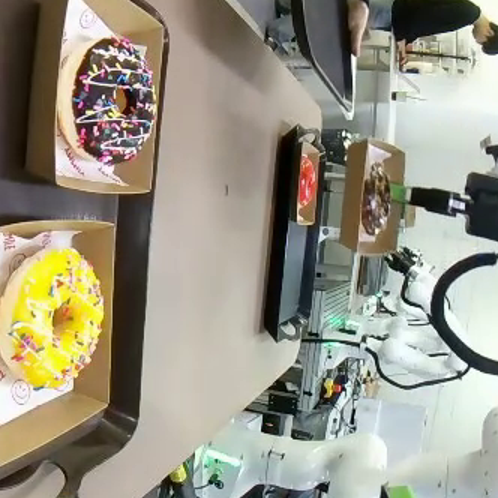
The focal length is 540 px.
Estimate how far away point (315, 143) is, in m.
0.992
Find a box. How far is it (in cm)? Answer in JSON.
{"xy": [6, 441], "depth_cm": 33.0}
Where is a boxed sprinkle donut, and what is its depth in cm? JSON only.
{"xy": [93, 117], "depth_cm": 33.9}
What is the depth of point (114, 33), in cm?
38.0
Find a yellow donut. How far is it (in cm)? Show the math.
Pixel: (50, 314)
Edges: (48, 251), (48, 386)
Size in the image = 386 - 251 = 135 px
Physical size ~ 8.7 cm
Depth = focal length * physical size / size in the image = 540 * 8.7 / 135 = 34.8 cm
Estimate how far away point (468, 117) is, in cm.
427.3
